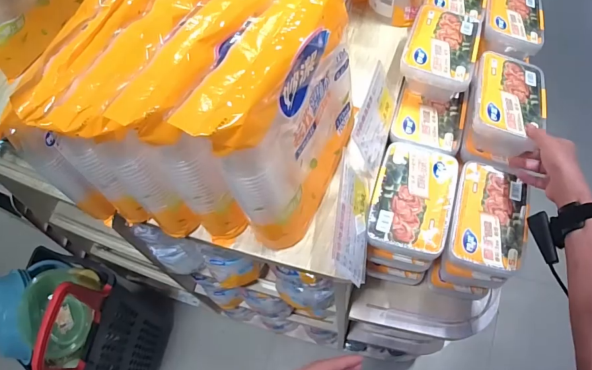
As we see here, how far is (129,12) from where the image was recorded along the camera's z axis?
0.47 metres

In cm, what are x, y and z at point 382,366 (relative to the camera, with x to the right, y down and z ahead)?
(26.3, 58.9, 123.2)

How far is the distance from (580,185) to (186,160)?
0.47 metres

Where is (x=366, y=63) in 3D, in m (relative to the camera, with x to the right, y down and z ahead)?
(0.122, -0.220, 0.716)

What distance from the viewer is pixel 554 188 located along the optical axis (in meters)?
0.45

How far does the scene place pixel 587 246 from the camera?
1.216 feet

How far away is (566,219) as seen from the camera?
417 millimetres

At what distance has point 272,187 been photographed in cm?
46.6

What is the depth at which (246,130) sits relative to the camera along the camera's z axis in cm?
36.5

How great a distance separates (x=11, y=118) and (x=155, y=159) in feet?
0.61

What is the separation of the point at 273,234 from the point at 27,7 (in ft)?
1.63

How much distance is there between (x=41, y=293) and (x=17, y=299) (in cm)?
7.4

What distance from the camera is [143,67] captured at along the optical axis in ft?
1.33

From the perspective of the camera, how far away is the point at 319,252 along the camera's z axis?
0.56 metres

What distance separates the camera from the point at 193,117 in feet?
1.17

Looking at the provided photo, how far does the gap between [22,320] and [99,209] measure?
0.52m

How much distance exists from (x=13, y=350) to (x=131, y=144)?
34.44 inches

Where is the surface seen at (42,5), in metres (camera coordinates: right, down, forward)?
(-0.390, -0.261, 0.490)
